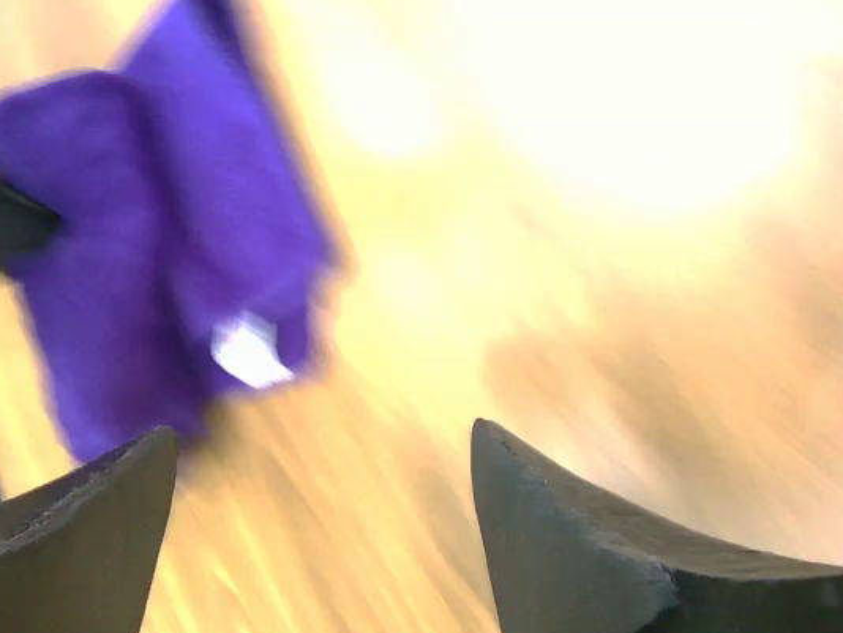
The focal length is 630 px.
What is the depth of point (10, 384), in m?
0.39
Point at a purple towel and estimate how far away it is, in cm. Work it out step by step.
Pixel: (191, 231)
Opposite edges: (87, 73), (220, 394)
Size in the image = sqrt((220 - 87)^2 + (394 - 73)^2) = 347 px
Physical size ≈ 13.8 cm
Distance from the camera = focal length * physical size / size in the image = 630 * 13.8 / 347 = 25.1 cm
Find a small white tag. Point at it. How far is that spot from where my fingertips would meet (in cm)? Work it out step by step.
Where the fingertips would meet: pixel (322, 439), depth ≈ 14.9 cm
Small white tag: pixel (243, 349), depth ≈ 25.1 cm
Ahead = object depth - fingertip depth = 25.1 - 14.9 = 10.2 cm
Right of the fingertips ≈ -3.5 cm
Down from the fingertips ≈ -2.3 cm
Total distance = sqrt(ahead^2 + right^2 + down^2) = sqrt(10.2^2 + (-3.5)^2 + (-2.3)^2) = 11.0 cm
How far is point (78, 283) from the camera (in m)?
0.24
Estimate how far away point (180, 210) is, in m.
0.25
